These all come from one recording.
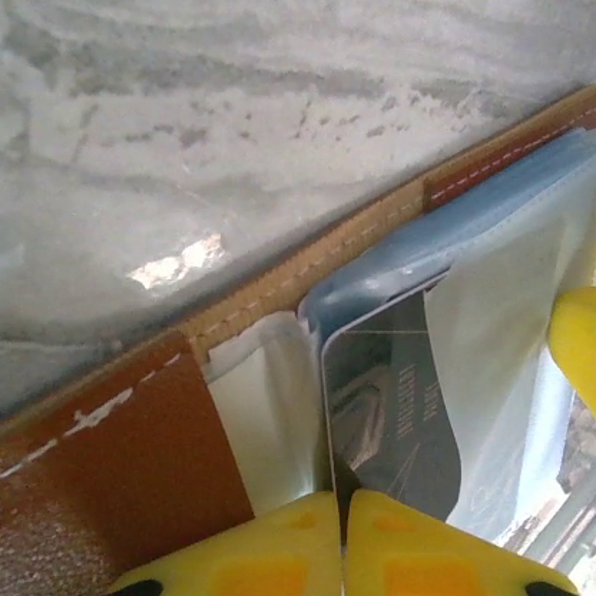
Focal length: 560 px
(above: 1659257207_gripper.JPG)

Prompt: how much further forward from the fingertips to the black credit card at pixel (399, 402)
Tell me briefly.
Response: 0.6 cm more.

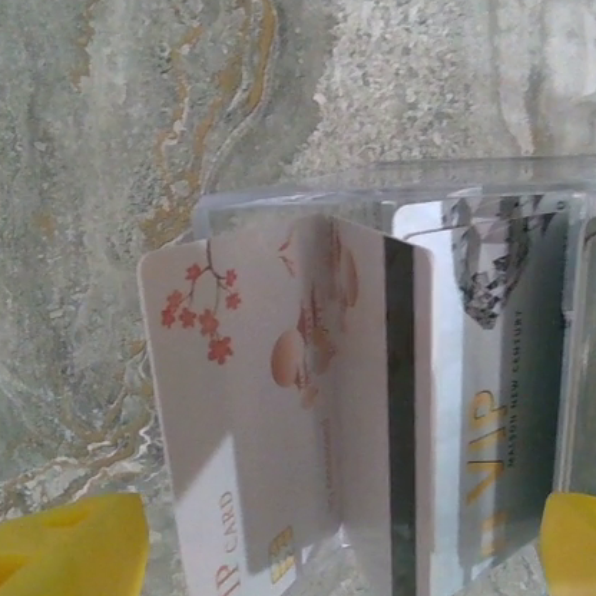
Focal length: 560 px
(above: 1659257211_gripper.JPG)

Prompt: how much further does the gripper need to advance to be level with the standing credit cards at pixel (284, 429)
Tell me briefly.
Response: The standing credit cards at pixel (284, 429) are 2.6 cm ahead.

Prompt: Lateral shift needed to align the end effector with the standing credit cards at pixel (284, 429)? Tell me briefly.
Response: It's 1.2 cm to the left.

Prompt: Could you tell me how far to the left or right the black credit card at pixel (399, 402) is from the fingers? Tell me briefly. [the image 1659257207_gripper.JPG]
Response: Roughly 0.9 cm to the right.

